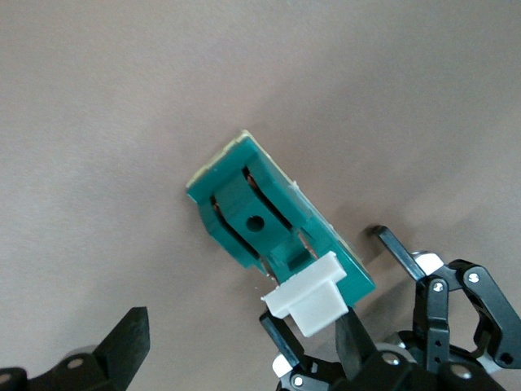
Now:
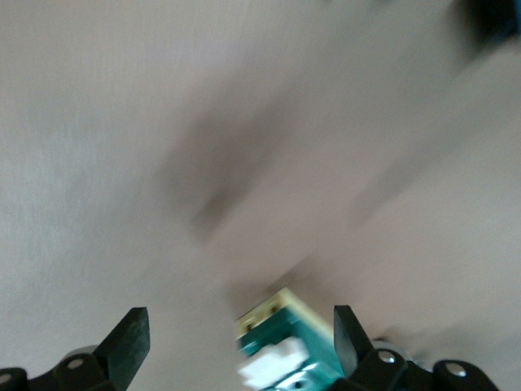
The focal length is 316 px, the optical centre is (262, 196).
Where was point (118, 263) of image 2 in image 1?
[40, 67]
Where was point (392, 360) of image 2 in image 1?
on the gripper
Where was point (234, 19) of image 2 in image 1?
out of view
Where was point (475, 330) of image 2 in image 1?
[499, 225]
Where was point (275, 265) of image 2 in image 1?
[235, 90]
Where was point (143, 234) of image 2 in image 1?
[69, 23]
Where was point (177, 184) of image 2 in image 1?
out of view
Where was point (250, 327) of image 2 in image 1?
[204, 173]
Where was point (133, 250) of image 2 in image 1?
[58, 48]
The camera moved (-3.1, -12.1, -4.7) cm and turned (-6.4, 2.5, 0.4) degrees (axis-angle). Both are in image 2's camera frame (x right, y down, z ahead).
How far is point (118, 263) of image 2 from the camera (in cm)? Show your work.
In image 1: (40, 67)
Lens distortion: small
Without the rotation = (40, 67) rotated by (6.4, -2.5, -0.4) degrees = (4, 20)
Parallax in y = 20 - 263 = -243 px
Pixels from centre = 20 - 196 = -176 px
Depth = (focal length * move down - pixels from centre * move ahead) / parallax = (316 * (-12.1) - (-176) * (-4.7)) / (-243) = (-3823.6 - 827.2) / (-243) = -4650.8 / (-243) = 19.1 cm
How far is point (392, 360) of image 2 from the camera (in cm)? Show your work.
In image 1: it moves with the camera, so can't triangulate
Estimated depth: about 10.1 cm
